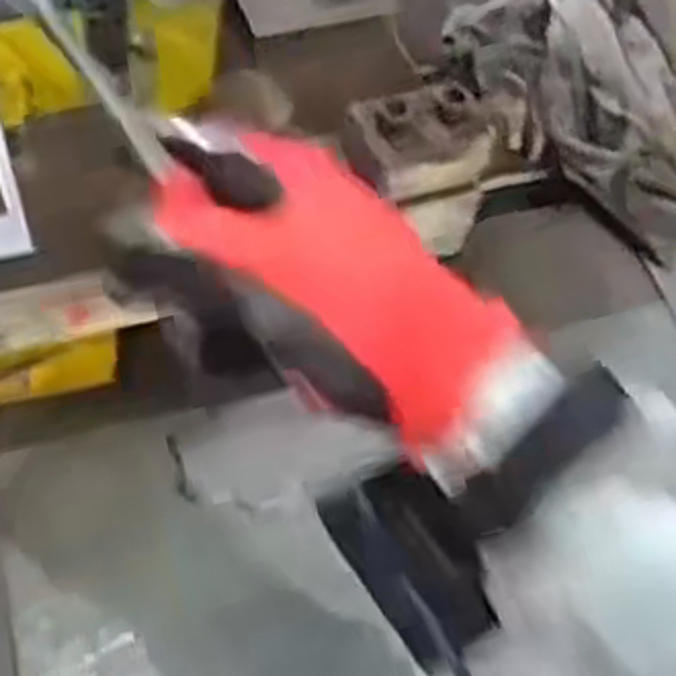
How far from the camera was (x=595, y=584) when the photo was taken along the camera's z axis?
373mm

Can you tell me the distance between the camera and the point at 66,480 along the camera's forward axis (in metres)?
0.621

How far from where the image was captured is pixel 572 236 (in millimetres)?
759

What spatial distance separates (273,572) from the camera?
62.8cm

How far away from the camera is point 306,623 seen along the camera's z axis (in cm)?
62.4

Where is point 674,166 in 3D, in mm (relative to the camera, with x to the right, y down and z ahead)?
(205, -105, 770)

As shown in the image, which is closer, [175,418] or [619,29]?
[175,418]

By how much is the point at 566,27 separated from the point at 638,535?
0.493 m

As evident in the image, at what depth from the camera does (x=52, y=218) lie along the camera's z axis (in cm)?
56.5

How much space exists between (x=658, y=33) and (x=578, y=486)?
516 mm

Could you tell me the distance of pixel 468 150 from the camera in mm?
589

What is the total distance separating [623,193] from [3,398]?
15.18 inches

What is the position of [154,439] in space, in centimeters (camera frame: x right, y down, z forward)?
(-9.3, 5.1, 62.7)

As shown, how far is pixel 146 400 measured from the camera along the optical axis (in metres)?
0.625

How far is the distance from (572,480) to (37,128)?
12.83 inches

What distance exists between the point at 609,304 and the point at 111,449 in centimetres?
31.8

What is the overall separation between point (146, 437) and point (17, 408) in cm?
6.6

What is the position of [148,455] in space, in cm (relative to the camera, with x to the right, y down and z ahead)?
(-9.6, 6.0, 62.7)

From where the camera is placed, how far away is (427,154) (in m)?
0.575
